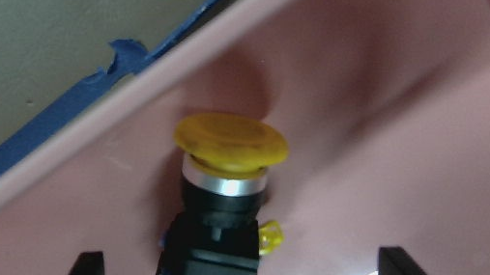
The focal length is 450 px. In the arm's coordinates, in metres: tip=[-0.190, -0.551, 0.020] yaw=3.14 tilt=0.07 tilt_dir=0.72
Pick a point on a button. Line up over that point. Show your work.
Button: at (220, 204)
Spot straight below the gripper: (238, 260)
Error right in the picture ~ -0.005 m
Error up in the picture ~ 0.026 m
Picture right, in the arm's axes = (cos(yaw), sin(yaw)) = (cos(3.14), sin(3.14)) = (-1.000, 0.002)
Picture up, in the arm's axes = (-sin(yaw), cos(yaw)) = (-0.002, -1.000)
Move = error right * picture right + error up * picture up = -0.005 * (-1.000, 0.002) + 0.026 * (-0.002, -1.000) = (0.005, -0.026) m
Target = tip + move = (-0.190, -0.551) + (0.005, -0.026) = (-0.185, -0.577) m
Distance to move = sqrt(0.005**2 + (-0.026)**2) = 0.026 m
Lined up before the move (within 0.02 m)? 0.026 >= 0.02, so no
